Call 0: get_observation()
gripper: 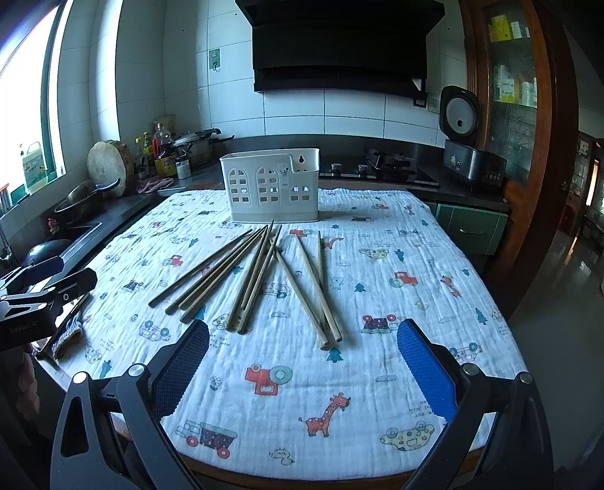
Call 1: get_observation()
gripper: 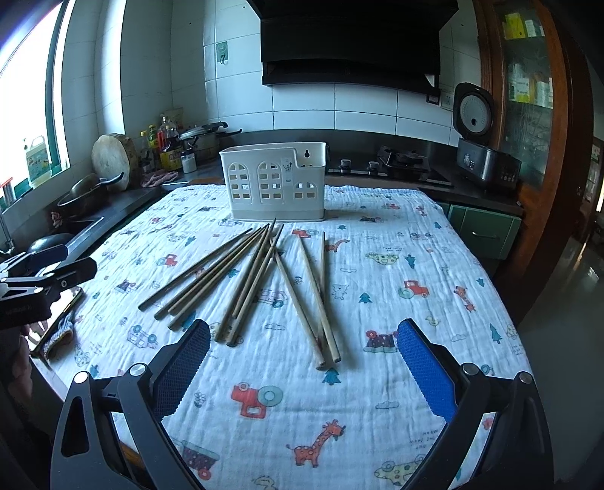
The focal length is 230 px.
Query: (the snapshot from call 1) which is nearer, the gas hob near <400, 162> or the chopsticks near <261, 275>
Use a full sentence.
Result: Measured from the camera, the closer of the gas hob near <400, 162> and the chopsticks near <261, 275> is the chopsticks.
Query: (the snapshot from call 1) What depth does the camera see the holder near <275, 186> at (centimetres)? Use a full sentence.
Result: Relative to the camera, the holder near <275, 186> sits at a depth of 40.7 cm.
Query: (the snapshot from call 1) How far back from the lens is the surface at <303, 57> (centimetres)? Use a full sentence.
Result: Along the camera's viewing axis, the surface at <303, 57> is 79.9 cm out.
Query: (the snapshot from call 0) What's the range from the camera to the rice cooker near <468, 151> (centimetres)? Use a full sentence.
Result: The rice cooker near <468, 151> sits 72.6 cm from the camera.
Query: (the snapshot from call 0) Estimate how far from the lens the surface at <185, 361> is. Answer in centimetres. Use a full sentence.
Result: The distance between the lens and the surface at <185, 361> is 8.1 cm.
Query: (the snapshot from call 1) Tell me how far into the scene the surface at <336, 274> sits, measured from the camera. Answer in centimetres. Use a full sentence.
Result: From the lens, the surface at <336, 274> is about 31.0 cm away.
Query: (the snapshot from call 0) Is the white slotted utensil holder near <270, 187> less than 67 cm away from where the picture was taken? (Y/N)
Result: Y
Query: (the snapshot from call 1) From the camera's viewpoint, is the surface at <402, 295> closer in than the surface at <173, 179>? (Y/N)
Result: Y
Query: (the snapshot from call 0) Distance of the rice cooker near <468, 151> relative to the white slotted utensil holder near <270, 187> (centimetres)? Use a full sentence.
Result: As the crow flies, the white slotted utensil holder near <270, 187> to the rice cooker near <468, 151> is 88.6 cm.
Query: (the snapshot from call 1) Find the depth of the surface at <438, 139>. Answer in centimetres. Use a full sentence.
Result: Seen from the camera, the surface at <438, 139> lies at a depth of 99.8 cm.
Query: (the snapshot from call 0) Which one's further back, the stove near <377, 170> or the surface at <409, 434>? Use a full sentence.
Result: Of the two, the stove near <377, 170> and the surface at <409, 434>, the farther is the stove near <377, 170>.
